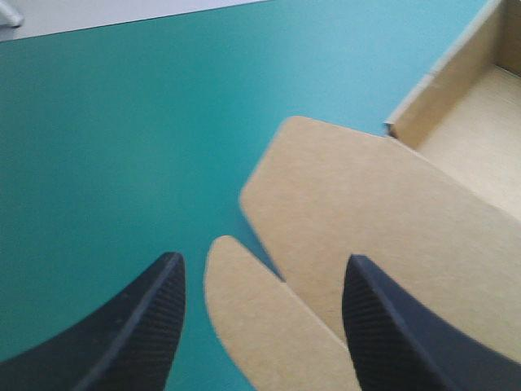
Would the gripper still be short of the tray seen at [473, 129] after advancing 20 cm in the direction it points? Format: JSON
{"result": true}
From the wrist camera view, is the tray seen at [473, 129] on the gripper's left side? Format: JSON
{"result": false}
